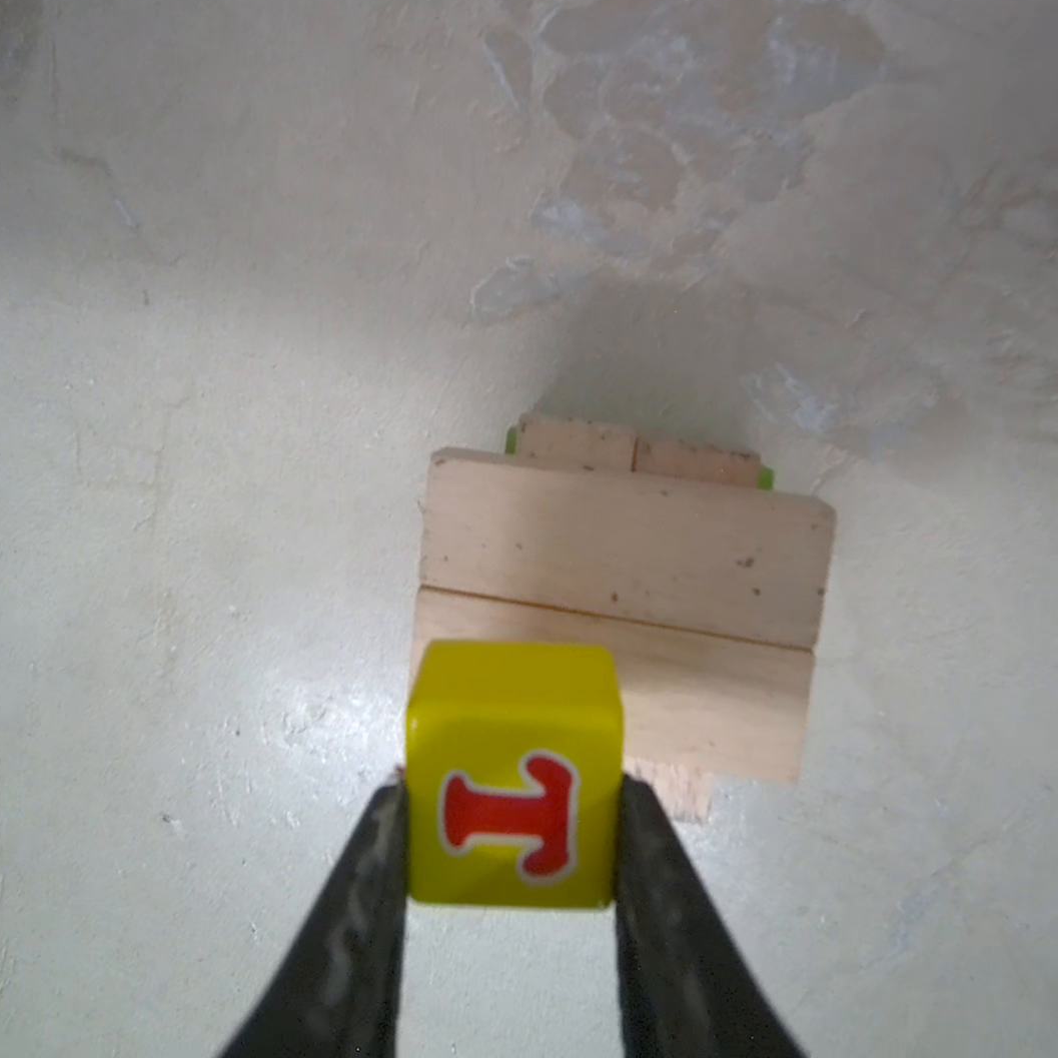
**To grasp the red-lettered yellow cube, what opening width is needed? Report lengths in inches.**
1.1in

